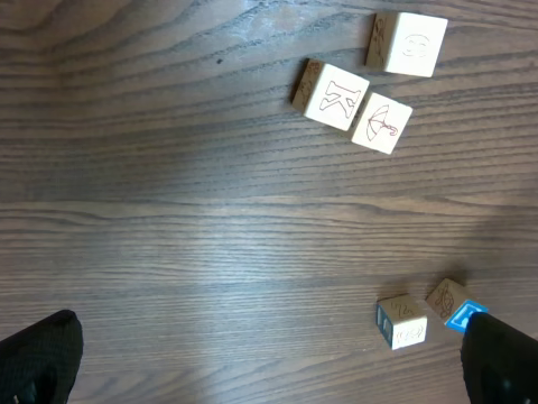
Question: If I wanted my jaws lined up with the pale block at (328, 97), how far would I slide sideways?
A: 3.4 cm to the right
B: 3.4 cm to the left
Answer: A

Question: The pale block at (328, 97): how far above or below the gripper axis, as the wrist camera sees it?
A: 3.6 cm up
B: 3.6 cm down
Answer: A

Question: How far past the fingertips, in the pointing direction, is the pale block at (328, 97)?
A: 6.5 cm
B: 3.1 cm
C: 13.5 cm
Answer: C

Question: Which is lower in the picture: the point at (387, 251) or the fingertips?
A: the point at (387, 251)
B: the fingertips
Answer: B

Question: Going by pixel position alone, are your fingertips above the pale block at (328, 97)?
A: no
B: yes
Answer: A

